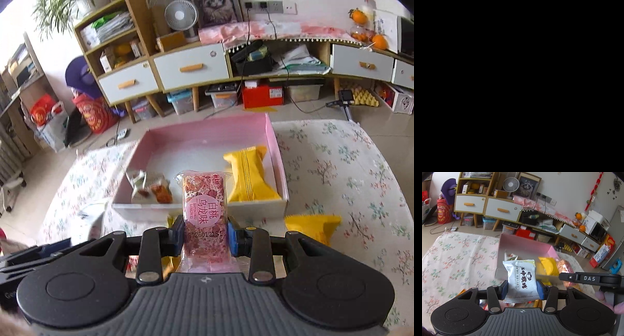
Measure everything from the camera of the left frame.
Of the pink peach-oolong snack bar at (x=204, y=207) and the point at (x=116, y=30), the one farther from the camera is the point at (x=116, y=30).
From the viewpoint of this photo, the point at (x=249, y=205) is 21.6 cm away.
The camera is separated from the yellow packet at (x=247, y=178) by 23.6 cm.
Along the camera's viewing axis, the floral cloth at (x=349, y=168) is 25.6 cm out.
